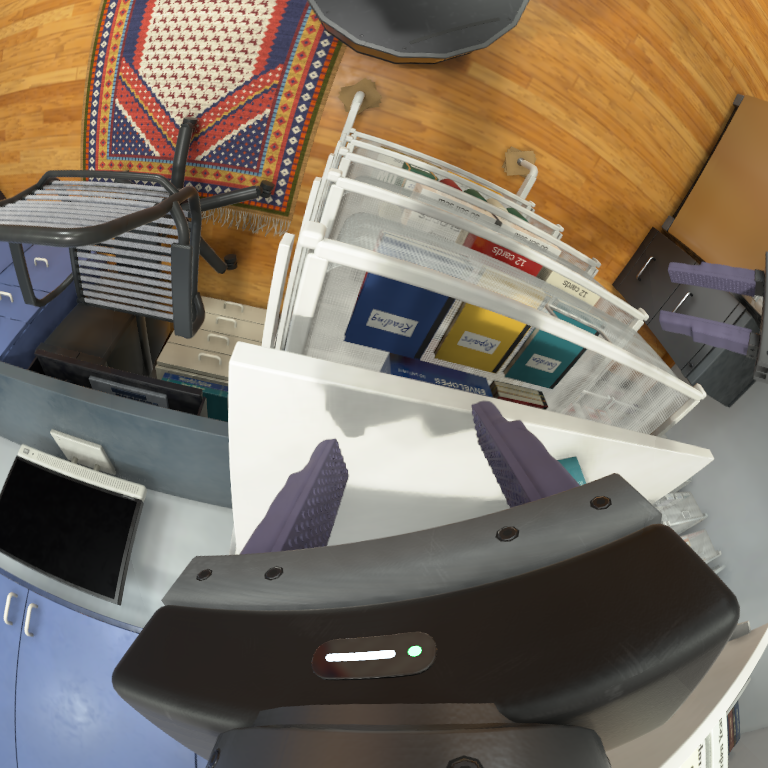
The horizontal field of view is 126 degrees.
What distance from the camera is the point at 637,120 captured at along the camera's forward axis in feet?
2.632

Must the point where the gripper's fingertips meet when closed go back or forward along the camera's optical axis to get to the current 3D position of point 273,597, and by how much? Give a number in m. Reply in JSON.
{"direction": "back", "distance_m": 0.124}

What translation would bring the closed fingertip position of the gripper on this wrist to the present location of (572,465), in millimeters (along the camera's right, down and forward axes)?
(151, 40, 84)

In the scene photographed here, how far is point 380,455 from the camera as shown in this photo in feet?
0.817

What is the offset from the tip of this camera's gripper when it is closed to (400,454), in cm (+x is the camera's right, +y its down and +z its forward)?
(-0.1, 2.0, 6.6)

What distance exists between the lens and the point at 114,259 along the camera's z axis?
0.720m

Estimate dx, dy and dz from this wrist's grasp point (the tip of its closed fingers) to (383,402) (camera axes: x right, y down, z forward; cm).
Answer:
(-1.3, -2.0, 2.2)

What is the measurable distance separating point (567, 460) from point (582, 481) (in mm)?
24

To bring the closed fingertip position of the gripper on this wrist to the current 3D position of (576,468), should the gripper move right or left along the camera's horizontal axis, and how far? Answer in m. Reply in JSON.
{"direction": "right", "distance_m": 0.154}

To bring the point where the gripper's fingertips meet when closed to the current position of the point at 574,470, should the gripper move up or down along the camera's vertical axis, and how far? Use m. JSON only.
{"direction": "down", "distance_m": 0.044}

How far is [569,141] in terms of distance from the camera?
92.1 centimetres

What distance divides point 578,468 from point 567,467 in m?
0.011

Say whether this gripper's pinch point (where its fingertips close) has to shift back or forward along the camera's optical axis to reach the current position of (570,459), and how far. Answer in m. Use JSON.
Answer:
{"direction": "forward", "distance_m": 0.088}

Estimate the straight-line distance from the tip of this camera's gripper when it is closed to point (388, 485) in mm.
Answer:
117

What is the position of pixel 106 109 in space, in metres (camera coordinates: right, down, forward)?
(-1.008, -0.997, 0.685)

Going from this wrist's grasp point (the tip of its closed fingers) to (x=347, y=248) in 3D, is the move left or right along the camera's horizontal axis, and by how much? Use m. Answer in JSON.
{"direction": "left", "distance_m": 0.037}

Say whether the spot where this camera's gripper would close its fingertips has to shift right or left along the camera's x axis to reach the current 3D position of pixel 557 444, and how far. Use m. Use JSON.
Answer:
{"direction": "right", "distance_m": 0.127}

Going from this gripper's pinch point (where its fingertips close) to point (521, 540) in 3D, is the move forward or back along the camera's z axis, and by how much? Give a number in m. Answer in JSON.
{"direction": "back", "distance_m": 0.125}

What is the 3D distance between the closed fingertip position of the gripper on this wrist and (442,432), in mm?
55
